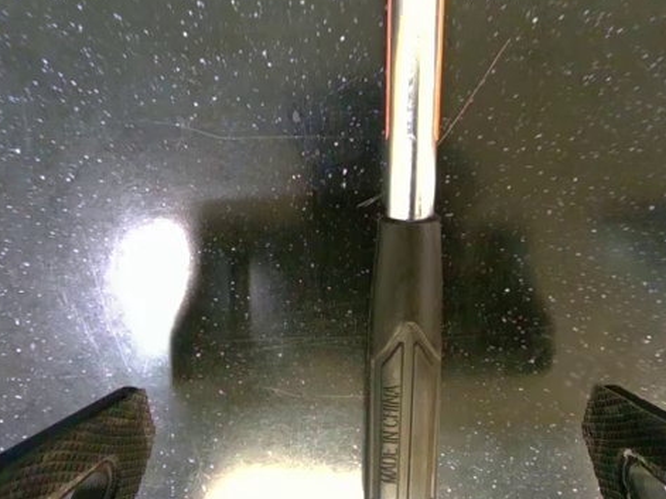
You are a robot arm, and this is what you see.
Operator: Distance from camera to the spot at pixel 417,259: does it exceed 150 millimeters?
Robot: No.
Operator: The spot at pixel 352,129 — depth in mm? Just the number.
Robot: 95
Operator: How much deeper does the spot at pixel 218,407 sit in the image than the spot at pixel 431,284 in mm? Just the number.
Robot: 21
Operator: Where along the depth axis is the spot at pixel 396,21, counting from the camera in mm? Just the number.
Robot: 87
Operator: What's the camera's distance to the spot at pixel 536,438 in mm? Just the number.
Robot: 108
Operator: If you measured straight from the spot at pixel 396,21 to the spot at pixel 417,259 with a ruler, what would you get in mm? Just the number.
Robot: 45
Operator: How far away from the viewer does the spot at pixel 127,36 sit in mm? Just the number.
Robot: 94
